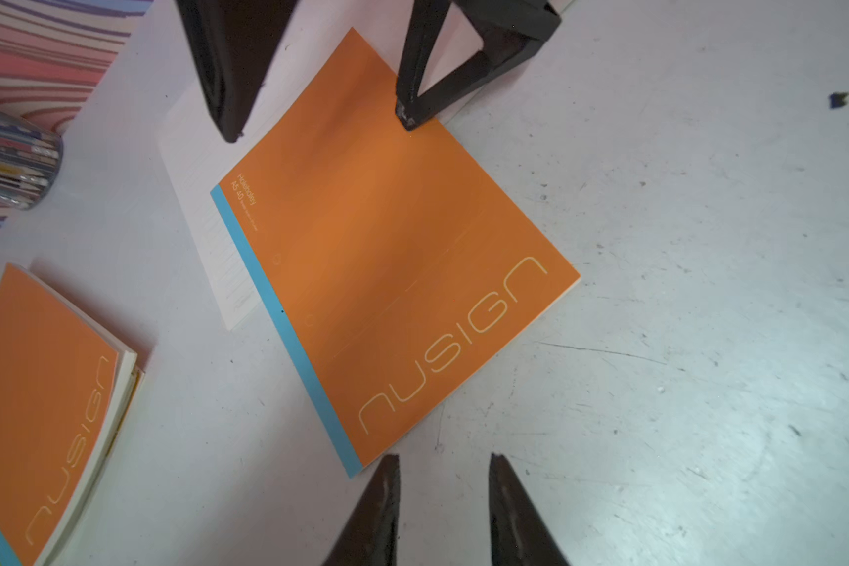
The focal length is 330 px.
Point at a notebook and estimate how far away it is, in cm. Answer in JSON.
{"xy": [401, 266], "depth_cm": 18.9}
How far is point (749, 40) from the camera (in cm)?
15.3
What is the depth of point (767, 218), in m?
0.138
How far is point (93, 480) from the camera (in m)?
0.236
